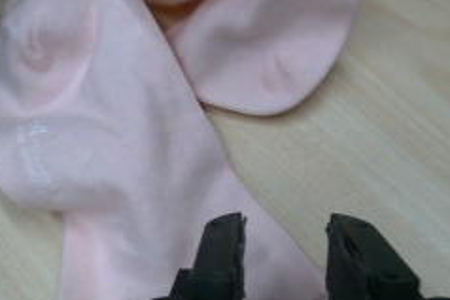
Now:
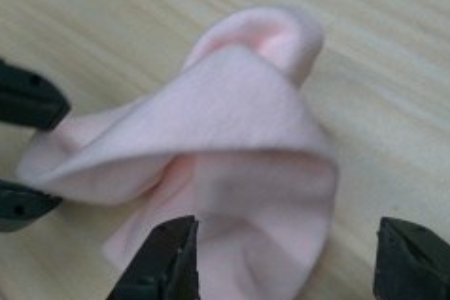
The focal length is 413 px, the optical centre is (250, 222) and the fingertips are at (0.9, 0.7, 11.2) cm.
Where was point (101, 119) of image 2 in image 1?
out of view
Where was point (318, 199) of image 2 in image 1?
[349, 7]
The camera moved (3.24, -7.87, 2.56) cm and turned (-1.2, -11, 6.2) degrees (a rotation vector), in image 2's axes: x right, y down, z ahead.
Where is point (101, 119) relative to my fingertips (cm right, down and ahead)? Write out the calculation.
In image 1: out of view, so can't triangulate
Depth by eye ≈ 12.0 cm
Right of the camera = (x - centre x) × depth / focal length = (101 - 250) × 12.0 / 413 = -4.3 cm
Down from the camera = (y - centre y) × depth / focal length = (119 - 222) × 12.0 / 413 = -3.0 cm
Offset = (right, down, depth) - fingertips = (-4.3, -3.0, 12.0) - (0.9, 0.7, 11.2) = (-5.2, -3.7, 0.8) cm
Would closing now pinch that exact spot? no
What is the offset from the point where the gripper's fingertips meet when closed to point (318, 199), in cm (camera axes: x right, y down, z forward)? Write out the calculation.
In image 1: (349, 7)
Lens distortion: small
Corrected for the turn = (349, 7) rotated by (1.2, 11, -6.2) degrees = (413, -33)
Disparity in y = -33 - 199 = -232 px
Pixels from centre = -33 - 222 = -255 px
Depth = (focal length × move down - pixels from centre × move ahead) / disparity = (413 × (-7.87) - (-255) × 2.56) / (-232) = (-3250.31 - (-652.8)) / (-232) = -2597.51 / (-232) = 11.2 cm
Right of the camera = (x - centre x) × depth / focal length = (318 - 250) × 11.2 / 413 = 1.8 cm
Down from the camera = (y - centre y) × depth / focal length = (199 - 222) × 11.2 / 413 = -0.6 cm
Offset = (right, down, depth) - fingertips = (1.8, -0.6, 11.2) - (0.9, 0.7, 11.2) = (0.9, -1.3, 0.0) cm
Would closing now pinch that exact spot? maybe
